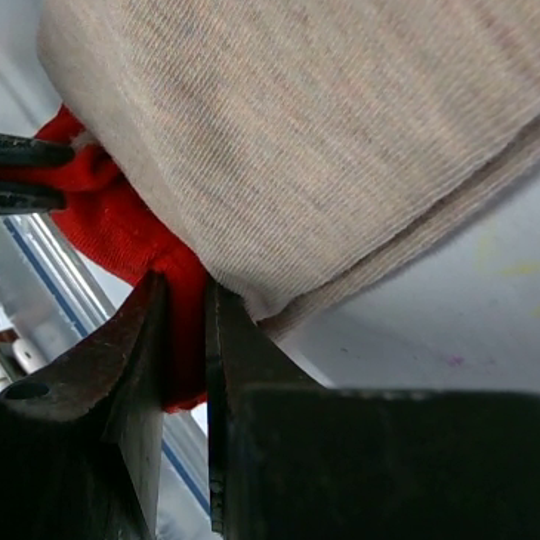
The beige fabric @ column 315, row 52 sits 3.3 inches from the gripper's fingertips.
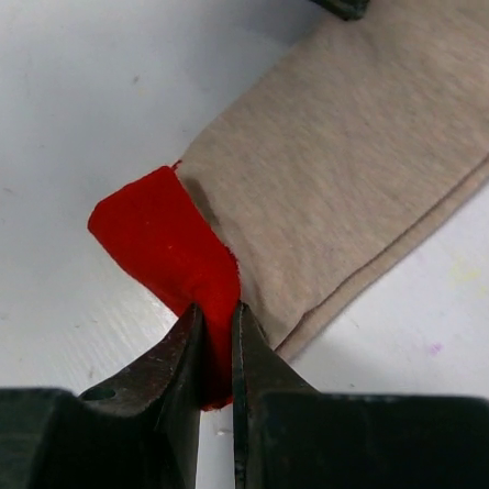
The beige fabric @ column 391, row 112 sits 3.7 inches from the gripper's fingertips.
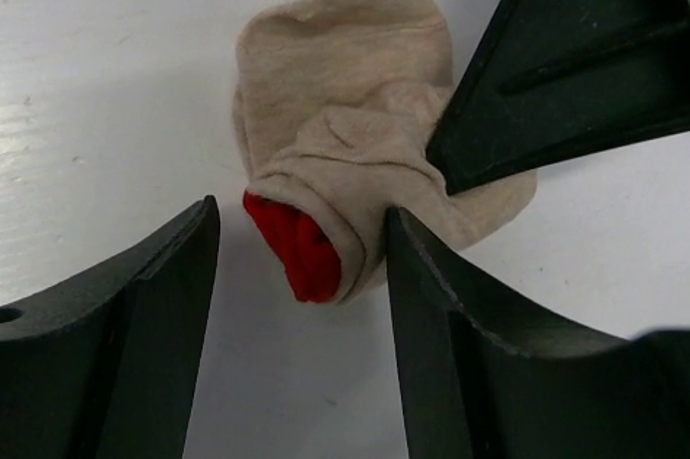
The red cuff sits 0.3 inches from the gripper's fingertips.
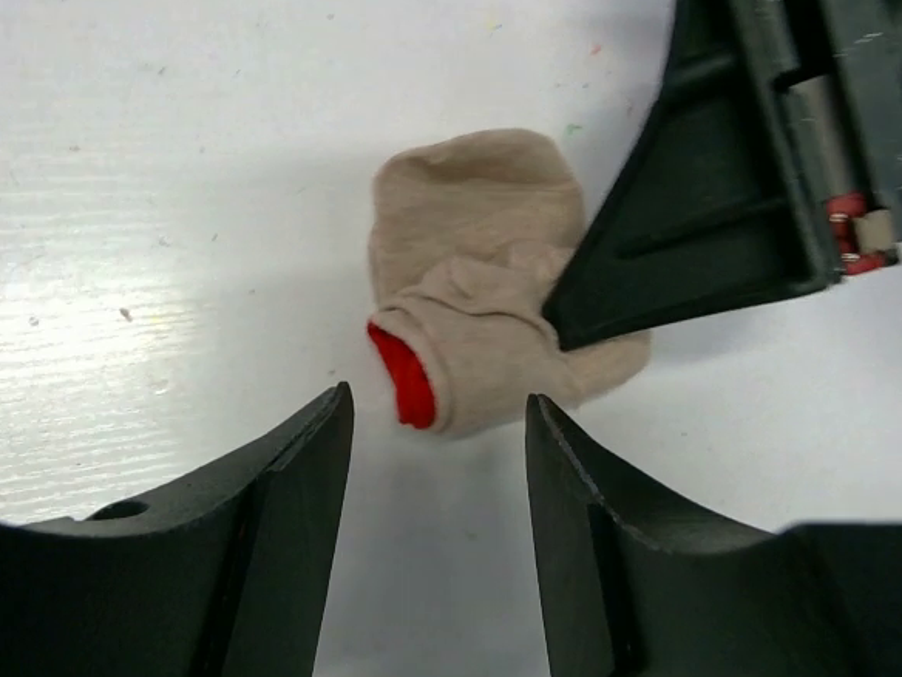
The red cuff @ column 414, row 398 sits 1.3 inches from the gripper's fingertips.
